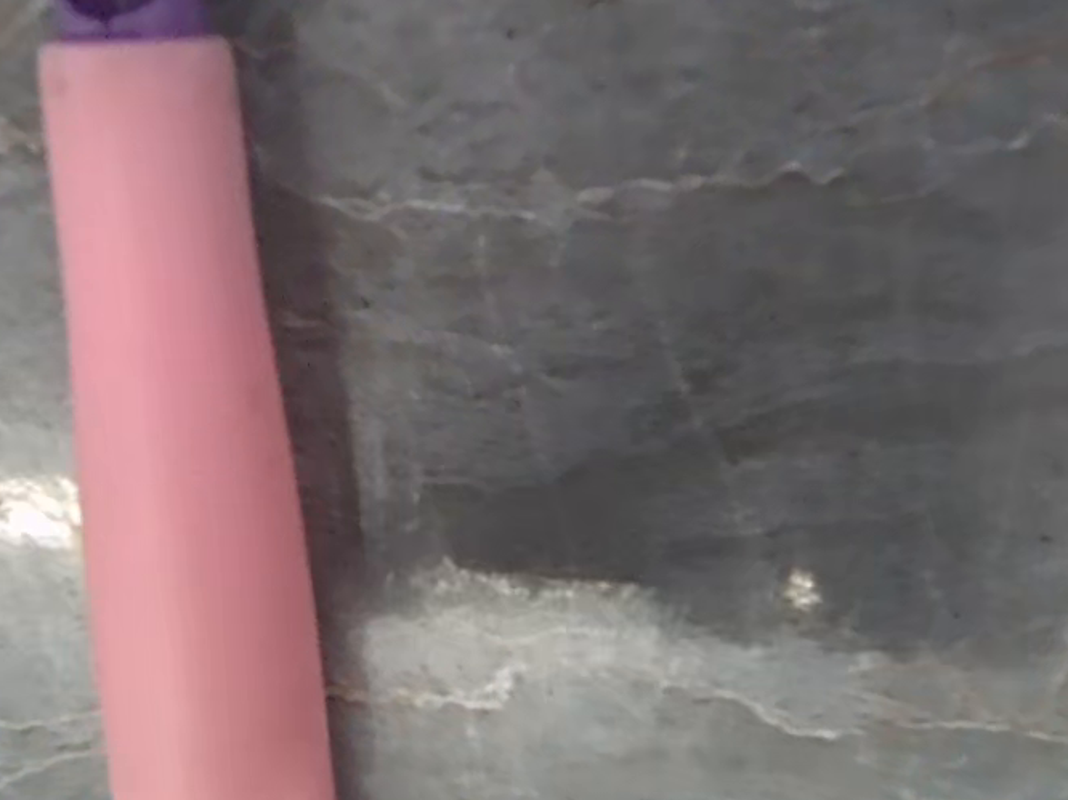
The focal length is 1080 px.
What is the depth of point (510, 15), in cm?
10.4
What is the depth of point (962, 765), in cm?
13.0
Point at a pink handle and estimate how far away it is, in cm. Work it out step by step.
Location: (191, 515)
Opposite edges: (84, 552), (302, 526)
Apparent size = sqrt((302 - 84)**2 + (552 - 526)**2) = 220 px
True size ~ 2.2 cm
Depth = focal length * true size / apparent size = 1080 * 2.2 / 220 = 10.8 cm
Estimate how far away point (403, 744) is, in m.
0.135
